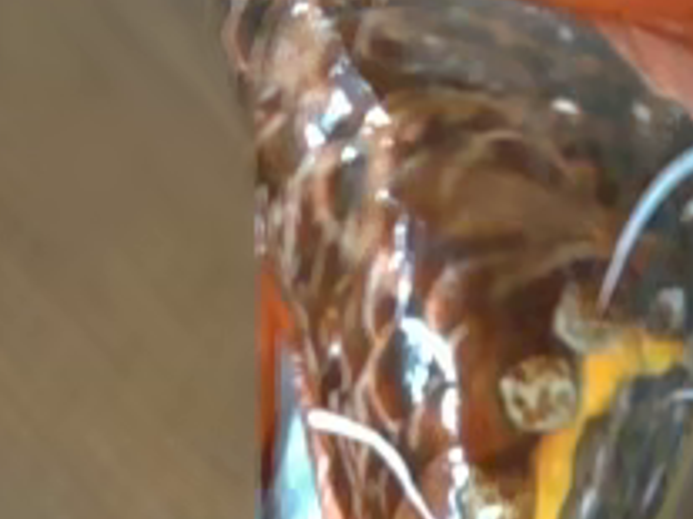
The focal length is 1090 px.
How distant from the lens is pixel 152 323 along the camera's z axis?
0.885 feet

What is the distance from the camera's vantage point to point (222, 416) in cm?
25.6

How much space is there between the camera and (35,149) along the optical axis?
0.979 ft

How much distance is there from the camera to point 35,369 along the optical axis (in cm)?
26.5

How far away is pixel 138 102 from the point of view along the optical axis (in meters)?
0.30

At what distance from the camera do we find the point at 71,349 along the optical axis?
26.7 centimetres

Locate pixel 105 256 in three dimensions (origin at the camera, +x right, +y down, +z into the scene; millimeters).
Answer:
(-59, 0, 280)

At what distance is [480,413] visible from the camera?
68 mm

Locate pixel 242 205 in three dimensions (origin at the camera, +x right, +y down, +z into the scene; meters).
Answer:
(-0.025, -0.013, 0.286)

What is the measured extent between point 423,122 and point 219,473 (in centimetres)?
18.3

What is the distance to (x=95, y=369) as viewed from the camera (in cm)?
26.4

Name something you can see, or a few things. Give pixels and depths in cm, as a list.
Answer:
- shiny orange-and-brown snack packet [490,396]: 6.8 cm
